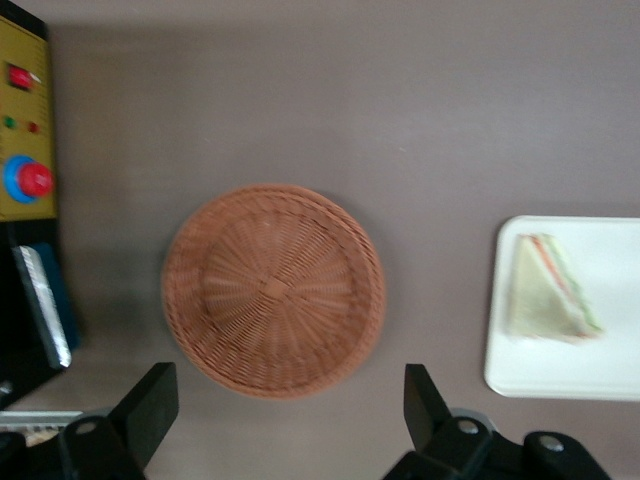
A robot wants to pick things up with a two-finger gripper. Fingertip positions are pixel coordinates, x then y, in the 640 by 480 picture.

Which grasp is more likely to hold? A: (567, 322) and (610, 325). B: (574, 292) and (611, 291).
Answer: A

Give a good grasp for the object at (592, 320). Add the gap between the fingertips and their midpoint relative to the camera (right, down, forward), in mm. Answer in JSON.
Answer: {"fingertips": [[573, 322], [604, 324]], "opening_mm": 44, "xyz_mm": [380, 112, 550]}

